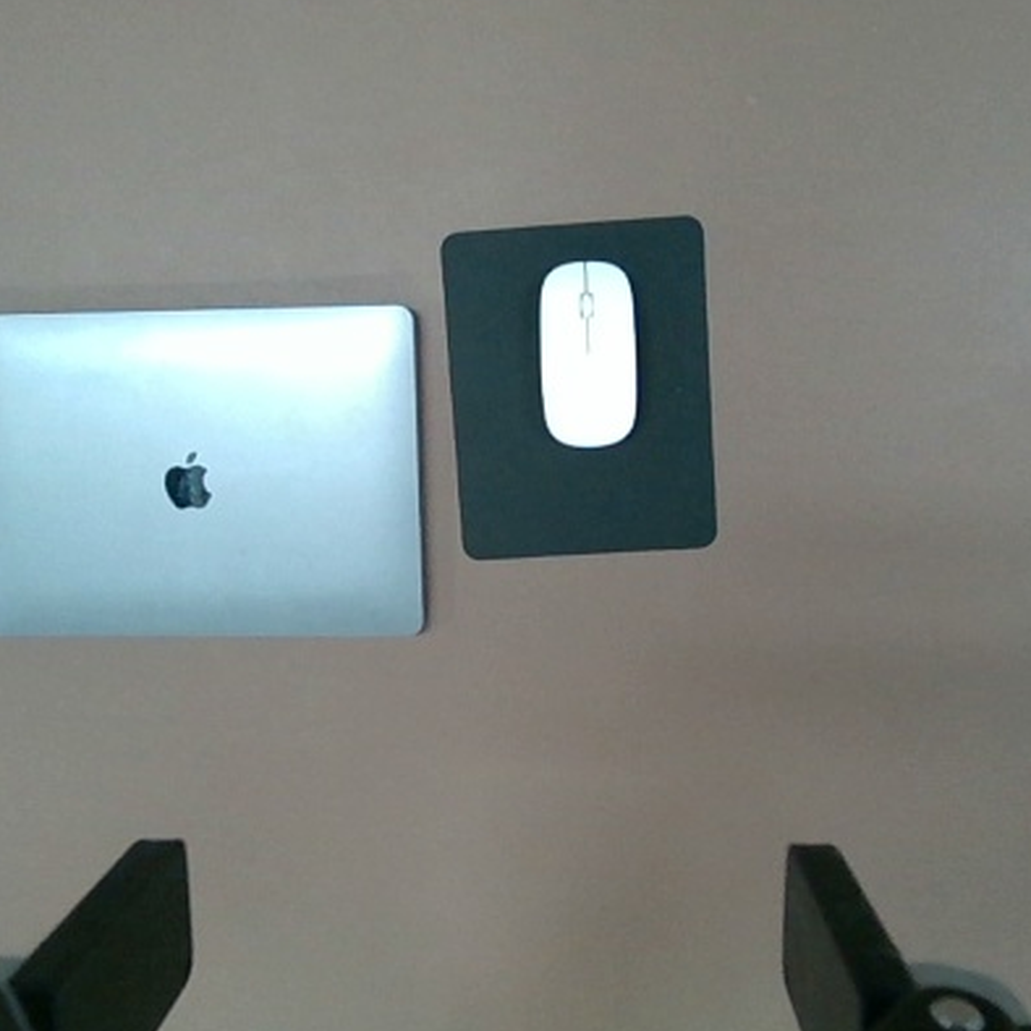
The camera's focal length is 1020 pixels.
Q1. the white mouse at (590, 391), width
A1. Just about 5.8 cm.

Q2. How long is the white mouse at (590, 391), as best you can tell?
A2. Roughly 11.4 cm at its longest.

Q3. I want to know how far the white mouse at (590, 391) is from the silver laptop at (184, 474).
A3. It's about 26.7 cm.

